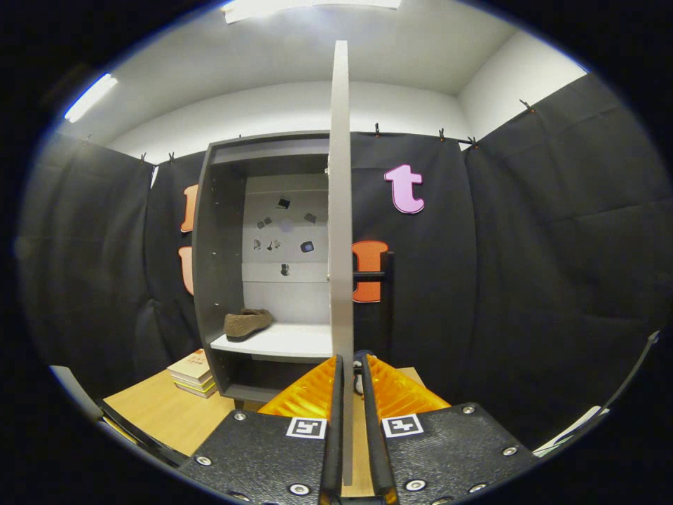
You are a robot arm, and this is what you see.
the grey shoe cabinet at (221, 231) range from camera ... 23.4in
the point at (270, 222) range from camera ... 29.5in
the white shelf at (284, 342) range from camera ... 20.3in
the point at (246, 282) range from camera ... 29.0in
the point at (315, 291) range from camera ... 28.9in
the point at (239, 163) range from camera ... 21.3in
